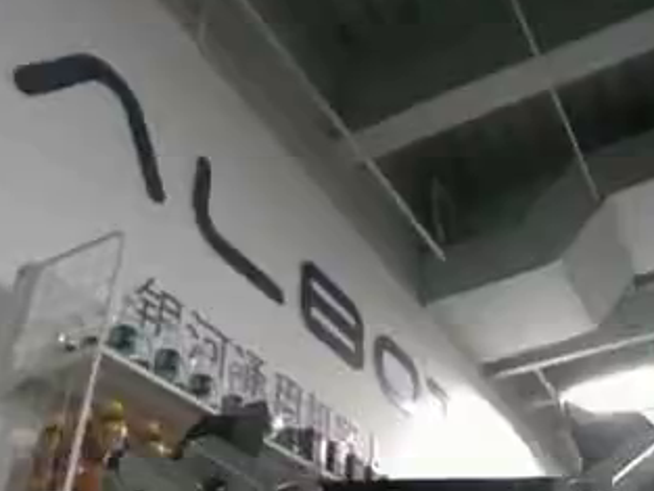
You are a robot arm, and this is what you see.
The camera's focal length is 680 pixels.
distance from the surface at <540, 245> to the surface at <512, 61> - 34cm
the surface at <540, 245> distance to camera - 118cm
the surface at <512, 61> range from camera - 102cm
the surface at <44, 395> z distance from camera - 45cm
the surface at <15, 118>/the surface at <439, 17> closer to camera - the surface at <15, 118>
